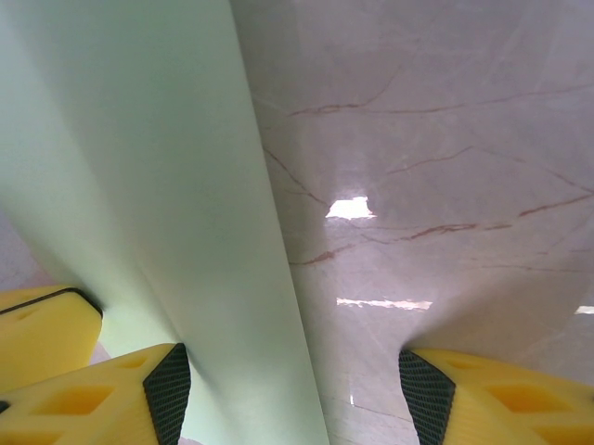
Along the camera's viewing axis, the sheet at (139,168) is 7.7 centimetres out.
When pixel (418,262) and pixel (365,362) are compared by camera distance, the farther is pixel (365,362).
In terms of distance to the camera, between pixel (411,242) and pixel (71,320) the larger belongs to pixel (71,320).
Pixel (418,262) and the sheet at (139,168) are 6.0 centimetres apart.
